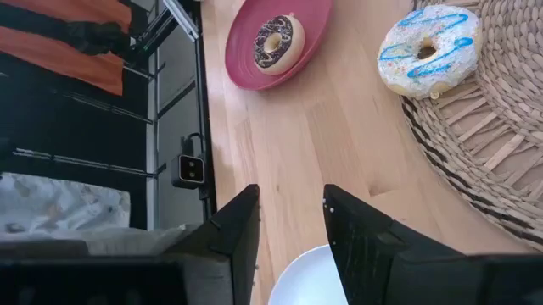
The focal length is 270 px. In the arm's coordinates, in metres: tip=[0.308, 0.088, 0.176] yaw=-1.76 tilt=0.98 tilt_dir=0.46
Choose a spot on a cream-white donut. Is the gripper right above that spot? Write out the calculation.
Cream-white donut: pixel (428, 51)
Going straight down, the gripper lands at: (424, 228)
Error right in the image ≈ 0.038 m
Error up in the image ≈ 0.151 m
Image right, in the arm's axes = (cos(yaw), sin(yaw)) = (cos(-1.76), sin(-1.76)) = (-0.188, -0.982)
Image up, in the arm's axes = (-sin(yaw), cos(yaw)) = (0.982, -0.188)
Move = error right · image right + error up · image up = 0.038 · (-0.188, -0.982) + 0.151 · (0.982, -0.188) = (0.141, -0.066) m
Goal = tip + move = (0.308, 0.088) + (0.141, -0.066) = (0.449, 0.022) m
Length of the move = √(0.141² + (-0.066)²) = 0.156 m
Lined up (within 0.02 m)? 0.156 ≥ 0.02, so no
